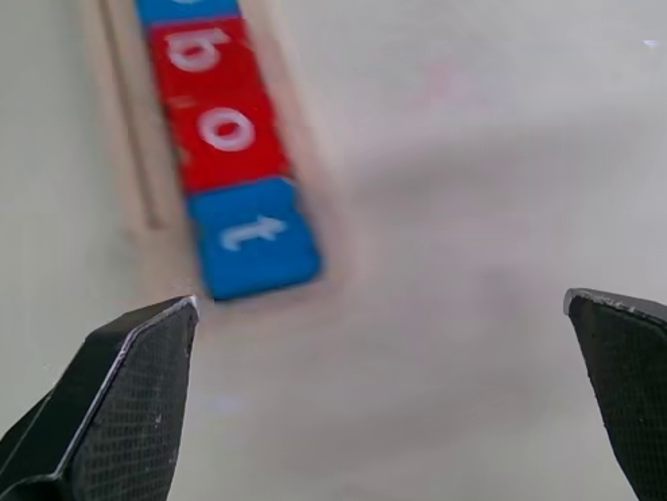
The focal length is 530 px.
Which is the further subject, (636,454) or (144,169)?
(144,169)

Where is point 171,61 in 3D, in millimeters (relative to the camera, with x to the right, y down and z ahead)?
(-51, -60, 171)

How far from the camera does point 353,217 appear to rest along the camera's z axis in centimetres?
15.8

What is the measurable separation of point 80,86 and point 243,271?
85 millimetres

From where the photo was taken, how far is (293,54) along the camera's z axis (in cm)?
17.9

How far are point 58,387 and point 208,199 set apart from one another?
0.310 feet

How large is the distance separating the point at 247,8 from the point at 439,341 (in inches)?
5.12

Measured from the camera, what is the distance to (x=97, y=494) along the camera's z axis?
0.195 ft

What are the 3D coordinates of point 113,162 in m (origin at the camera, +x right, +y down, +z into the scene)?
(-0.066, -0.027, 0.161)

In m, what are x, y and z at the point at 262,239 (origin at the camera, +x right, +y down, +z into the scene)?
(-0.020, -0.003, 0.151)

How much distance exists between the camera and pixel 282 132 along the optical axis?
16.7 centimetres

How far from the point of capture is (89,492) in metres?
0.058

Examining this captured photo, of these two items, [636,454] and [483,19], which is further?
[483,19]

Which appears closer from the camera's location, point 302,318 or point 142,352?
point 142,352

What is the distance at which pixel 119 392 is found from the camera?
6.6 centimetres

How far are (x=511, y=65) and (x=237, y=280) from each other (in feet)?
0.389

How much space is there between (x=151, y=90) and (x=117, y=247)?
0.174 feet

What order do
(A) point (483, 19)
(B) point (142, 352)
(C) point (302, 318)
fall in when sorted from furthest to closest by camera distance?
(A) point (483, 19) → (C) point (302, 318) → (B) point (142, 352)

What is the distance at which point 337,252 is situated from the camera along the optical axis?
0.154 meters

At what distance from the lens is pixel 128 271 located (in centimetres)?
14.9

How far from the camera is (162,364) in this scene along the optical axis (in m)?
0.081

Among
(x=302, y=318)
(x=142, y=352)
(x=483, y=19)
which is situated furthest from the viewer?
(x=483, y=19)
